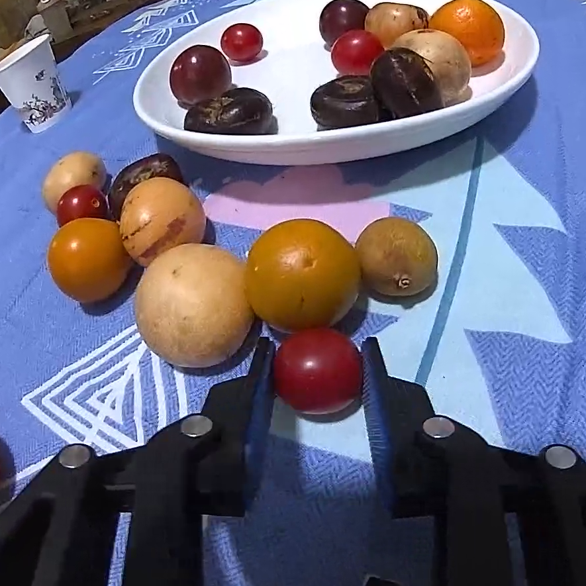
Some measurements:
Does the paper cup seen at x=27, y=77 need moving right or left to be centred horizontally in the frame?

Right.

Given that the red tomato seen at x=318, y=361 won't move, must the paper cup go left or right to reach it?

Right.

In the frame, is the white plate seen at x=296, y=62 to the right or to the left of the paper cup?

Right.

